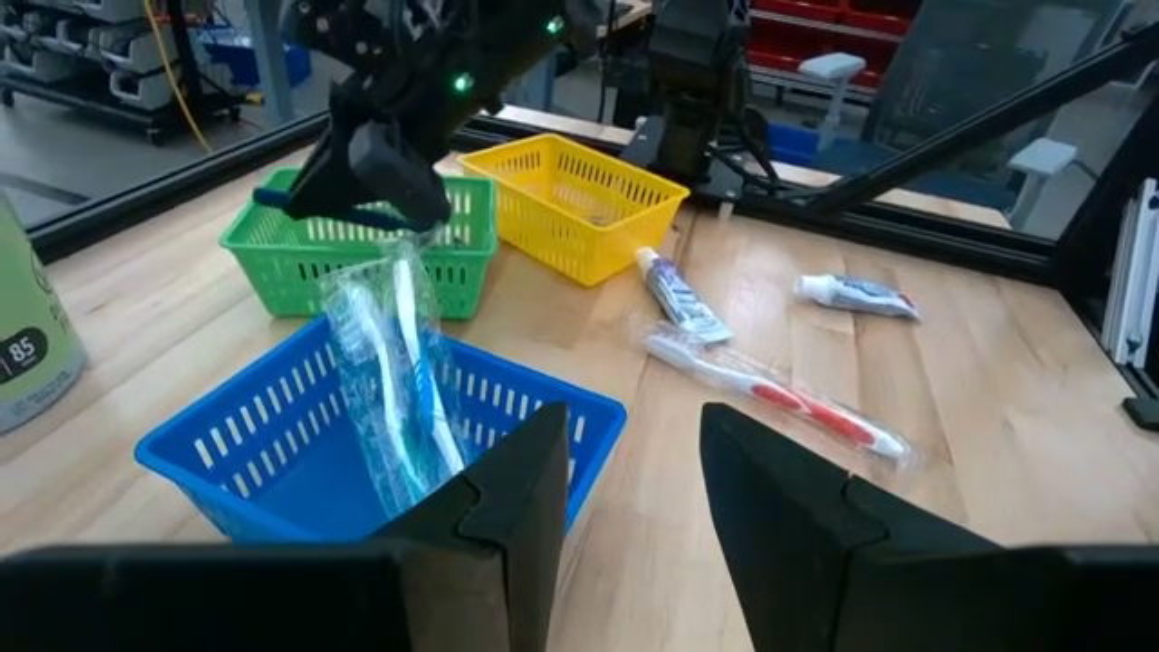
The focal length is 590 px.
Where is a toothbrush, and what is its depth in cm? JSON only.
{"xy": [846, 424], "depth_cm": 33.5}
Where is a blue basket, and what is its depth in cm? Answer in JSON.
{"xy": [259, 453], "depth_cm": 25.3}
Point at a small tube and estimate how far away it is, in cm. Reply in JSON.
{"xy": [681, 305], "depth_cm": 40.9}
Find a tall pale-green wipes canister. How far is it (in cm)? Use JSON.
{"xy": [42, 352], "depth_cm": 27.5}
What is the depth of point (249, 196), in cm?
48.6
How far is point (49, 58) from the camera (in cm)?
253.3
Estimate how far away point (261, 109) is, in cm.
298.5
